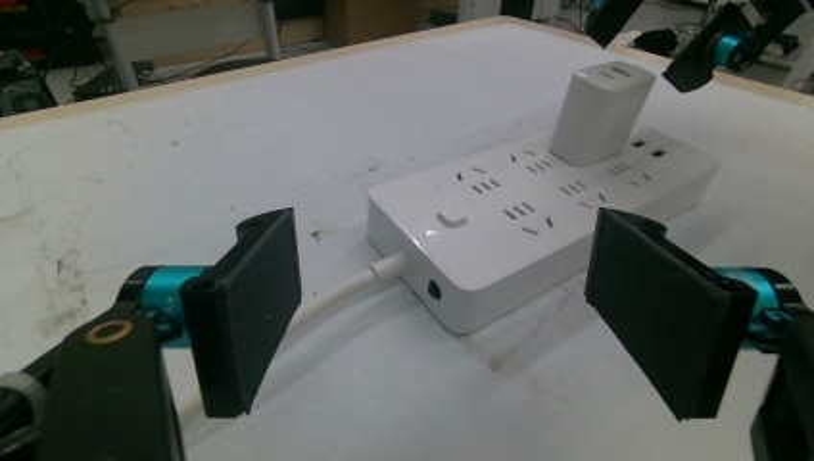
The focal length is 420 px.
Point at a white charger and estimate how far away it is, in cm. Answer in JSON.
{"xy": [609, 87], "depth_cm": 22.1}
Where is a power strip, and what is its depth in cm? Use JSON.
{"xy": [486, 218], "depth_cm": 20.5}
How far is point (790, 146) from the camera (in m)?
0.349
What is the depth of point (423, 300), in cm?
19.7
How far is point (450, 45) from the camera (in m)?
0.524
